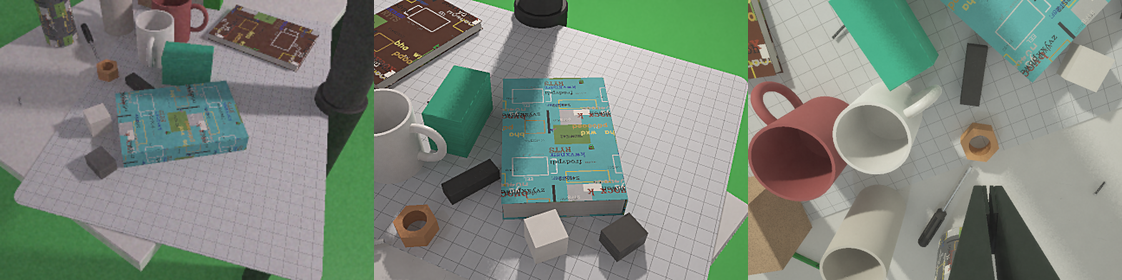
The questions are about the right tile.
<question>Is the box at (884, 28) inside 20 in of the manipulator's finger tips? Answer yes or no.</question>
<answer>yes</answer>
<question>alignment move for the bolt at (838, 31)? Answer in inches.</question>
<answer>left by 5.3 in and up by 0.8 in</answer>
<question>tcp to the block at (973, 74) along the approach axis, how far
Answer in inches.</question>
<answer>about 9.4 in</answer>
